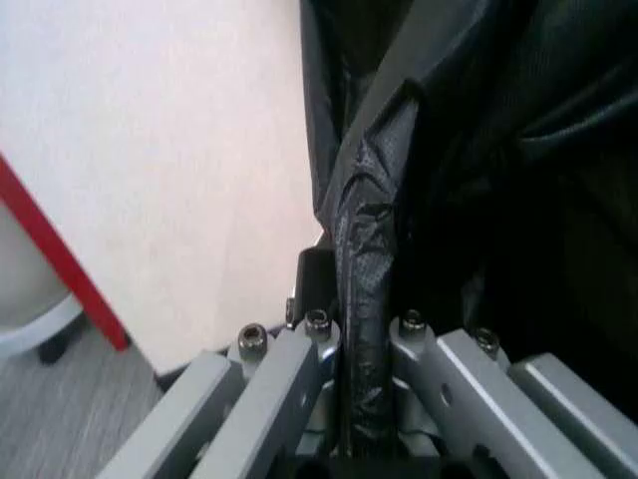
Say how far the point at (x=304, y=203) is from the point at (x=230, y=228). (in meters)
0.118 m
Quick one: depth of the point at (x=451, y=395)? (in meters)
0.081 m
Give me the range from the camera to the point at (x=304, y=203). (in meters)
0.499 m
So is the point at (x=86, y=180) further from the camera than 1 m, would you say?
no
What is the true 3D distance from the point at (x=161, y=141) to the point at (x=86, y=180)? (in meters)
0.114 m
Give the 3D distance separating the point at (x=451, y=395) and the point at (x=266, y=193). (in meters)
0.425 m
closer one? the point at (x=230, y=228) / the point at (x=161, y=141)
the point at (x=161, y=141)
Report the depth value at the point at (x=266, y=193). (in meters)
0.483 m
